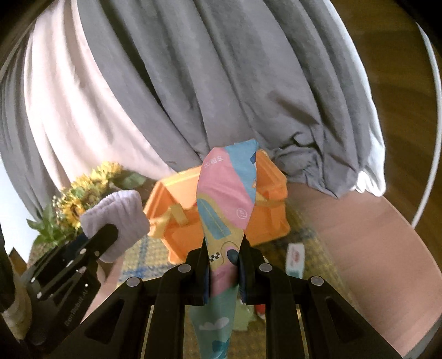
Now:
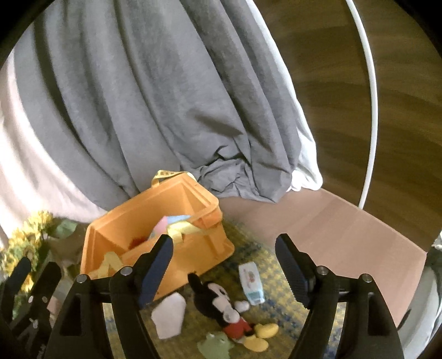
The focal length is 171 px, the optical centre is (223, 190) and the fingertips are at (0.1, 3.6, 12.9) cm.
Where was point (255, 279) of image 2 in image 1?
[300, 260]
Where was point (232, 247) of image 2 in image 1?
[288, 228]
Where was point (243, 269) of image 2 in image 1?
[292, 248]
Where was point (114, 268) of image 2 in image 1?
[176, 219]
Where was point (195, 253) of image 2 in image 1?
[253, 221]
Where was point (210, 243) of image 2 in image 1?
[269, 217]
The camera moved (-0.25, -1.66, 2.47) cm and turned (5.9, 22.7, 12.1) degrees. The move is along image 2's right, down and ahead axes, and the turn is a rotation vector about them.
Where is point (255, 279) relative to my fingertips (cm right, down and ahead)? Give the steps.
Same point in image 1: (300, 260)
Lens distortion: too large to triangulate
Depth by eye ~ 21.8 cm
Right of the camera ~ 4.7 cm
Down from the camera ~ 12.8 cm
From the fingertips = (right, down, depth) - fingertips = (4.7, 12.8, 21.8) - (0.1, 3.6, 12.9) = (4.6, 9.2, 8.9) cm
Between the fingers? no
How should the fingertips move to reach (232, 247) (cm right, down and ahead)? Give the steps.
Same point in image 1: (288, 228)
Lens distortion: too large to triangulate
Depth by eye ~ 34.6 cm
Right of the camera ~ 2.0 cm
Down from the camera ~ 12.0 cm
From the fingertips = (right, down, depth) - fingertips = (2.0, 12.0, 34.6) - (0.1, 3.6, 12.9) = (1.9, 8.4, 21.7) cm
Between the fingers? no
